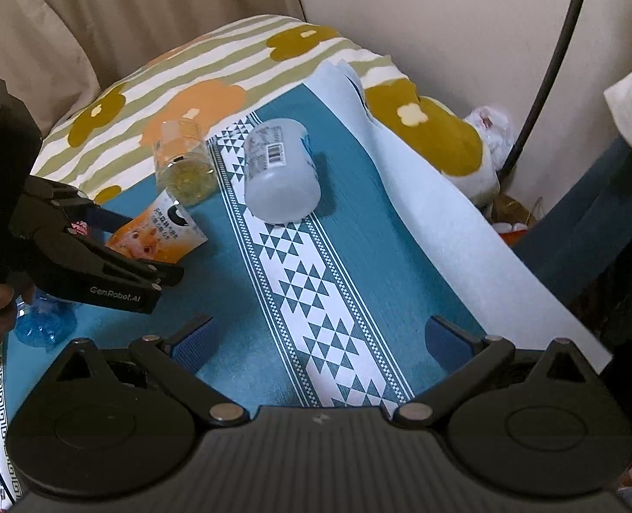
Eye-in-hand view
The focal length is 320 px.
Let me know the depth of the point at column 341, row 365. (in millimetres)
The depth is 212 mm.
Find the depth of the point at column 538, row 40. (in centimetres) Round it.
Looks like 38 cm.
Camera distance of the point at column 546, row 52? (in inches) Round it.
The point at column 546, row 52 sits about 15 in away.
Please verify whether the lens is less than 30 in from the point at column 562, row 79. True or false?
True
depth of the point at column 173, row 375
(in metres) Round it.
Around 0.07 m.
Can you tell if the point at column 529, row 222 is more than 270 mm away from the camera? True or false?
True
